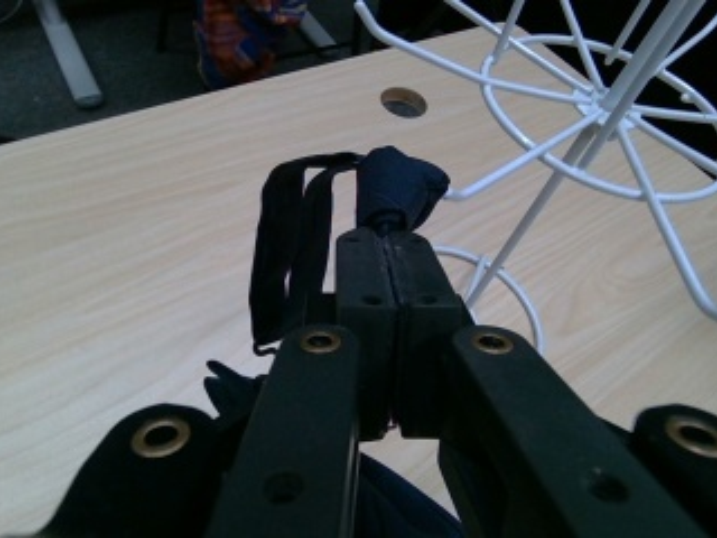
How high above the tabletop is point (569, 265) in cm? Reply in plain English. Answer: Its height is 0.0 cm.
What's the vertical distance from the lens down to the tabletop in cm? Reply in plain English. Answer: It's 30.9 cm up.
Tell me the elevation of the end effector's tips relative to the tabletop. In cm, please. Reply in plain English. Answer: The tips are 21.8 cm up.
